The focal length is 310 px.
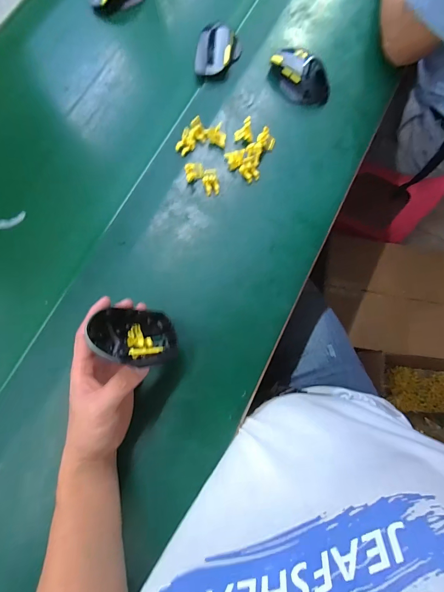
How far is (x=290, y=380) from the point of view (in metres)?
0.56

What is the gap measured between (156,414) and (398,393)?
968mm

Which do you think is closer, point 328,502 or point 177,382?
point 328,502

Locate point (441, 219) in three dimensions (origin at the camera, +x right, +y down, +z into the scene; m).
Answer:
(0.912, -0.318, 1.307)

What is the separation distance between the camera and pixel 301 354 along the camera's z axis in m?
0.58

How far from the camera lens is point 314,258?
46.9 cm

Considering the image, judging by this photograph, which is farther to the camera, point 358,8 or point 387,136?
point 387,136

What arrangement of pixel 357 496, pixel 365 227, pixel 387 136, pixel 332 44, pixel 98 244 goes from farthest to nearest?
1. pixel 365 227
2. pixel 387 136
3. pixel 332 44
4. pixel 98 244
5. pixel 357 496

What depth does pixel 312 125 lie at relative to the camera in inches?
20.53

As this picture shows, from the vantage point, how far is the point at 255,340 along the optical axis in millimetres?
446

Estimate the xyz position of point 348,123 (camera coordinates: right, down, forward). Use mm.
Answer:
(209, -286, 521)

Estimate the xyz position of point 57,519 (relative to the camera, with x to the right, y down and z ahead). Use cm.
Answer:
(-17.8, 24.3, 34.2)

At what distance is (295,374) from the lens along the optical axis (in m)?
0.57

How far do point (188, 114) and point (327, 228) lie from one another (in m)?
0.30

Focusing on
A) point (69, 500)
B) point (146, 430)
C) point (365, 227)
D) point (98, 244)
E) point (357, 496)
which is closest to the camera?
point (357, 496)

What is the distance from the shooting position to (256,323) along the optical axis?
453 millimetres

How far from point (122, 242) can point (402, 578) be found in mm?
457

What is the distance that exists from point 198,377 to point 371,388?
326 mm

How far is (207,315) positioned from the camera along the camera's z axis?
46.2cm

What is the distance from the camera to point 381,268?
43.58 inches

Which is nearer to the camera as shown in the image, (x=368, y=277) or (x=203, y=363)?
(x=203, y=363)

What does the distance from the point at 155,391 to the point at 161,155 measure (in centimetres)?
36.5

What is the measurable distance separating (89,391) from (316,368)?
0.38 metres
